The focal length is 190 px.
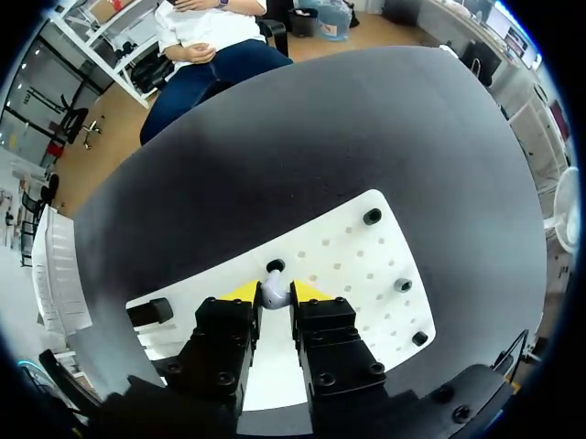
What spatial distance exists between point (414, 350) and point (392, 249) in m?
0.104

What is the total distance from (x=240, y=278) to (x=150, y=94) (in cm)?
190.4

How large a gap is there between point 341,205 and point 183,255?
0.147m

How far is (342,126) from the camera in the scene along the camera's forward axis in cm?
16.3

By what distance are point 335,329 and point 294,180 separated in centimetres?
11.8

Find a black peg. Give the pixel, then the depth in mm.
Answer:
(276, 265), 134 mm

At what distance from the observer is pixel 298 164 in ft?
0.530

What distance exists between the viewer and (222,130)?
0.182m

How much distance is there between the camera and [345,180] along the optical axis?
153mm

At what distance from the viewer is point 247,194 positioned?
16.4 centimetres

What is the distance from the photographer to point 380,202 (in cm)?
14.0

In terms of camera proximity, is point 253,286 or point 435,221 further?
point 435,221

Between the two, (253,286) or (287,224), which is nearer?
(253,286)

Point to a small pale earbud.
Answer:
(272,291)

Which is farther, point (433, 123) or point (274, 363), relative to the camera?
point (433, 123)

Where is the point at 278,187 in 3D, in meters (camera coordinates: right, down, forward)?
(-0.003, -0.022, 0.161)

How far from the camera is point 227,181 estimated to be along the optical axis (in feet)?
0.554

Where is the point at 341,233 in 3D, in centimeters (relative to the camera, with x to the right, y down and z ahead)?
(4.4, 1.5, 14.1)

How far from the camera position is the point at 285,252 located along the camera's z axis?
144 millimetres
